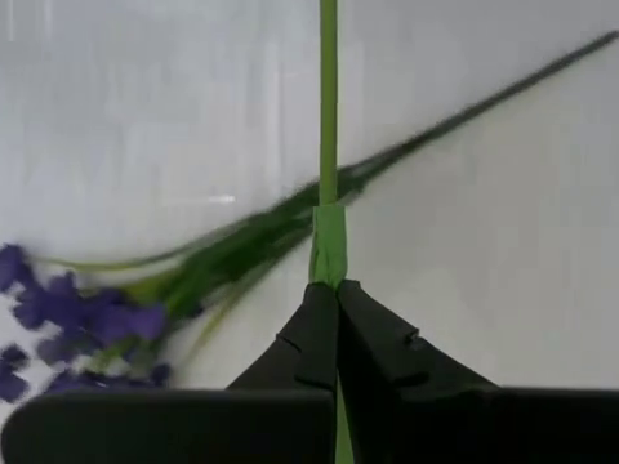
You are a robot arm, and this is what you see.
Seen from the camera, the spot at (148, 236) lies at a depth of 9.3 inches.
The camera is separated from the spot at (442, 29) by 8.0 inches.
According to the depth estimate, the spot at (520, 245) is 8.1 inches from the camera.
